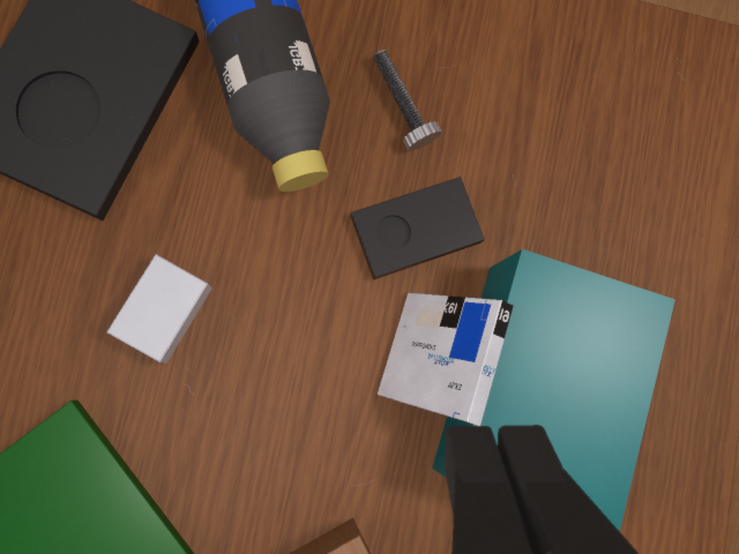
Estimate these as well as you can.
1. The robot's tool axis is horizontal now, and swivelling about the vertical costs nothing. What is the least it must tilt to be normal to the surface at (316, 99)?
about 35°
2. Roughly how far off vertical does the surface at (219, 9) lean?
about 53°
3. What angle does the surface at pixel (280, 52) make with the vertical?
about 76°
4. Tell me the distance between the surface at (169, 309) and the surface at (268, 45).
about 6 inches
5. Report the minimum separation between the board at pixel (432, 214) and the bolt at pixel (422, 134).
about 1 inch
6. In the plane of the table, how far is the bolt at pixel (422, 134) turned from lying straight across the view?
about 63°
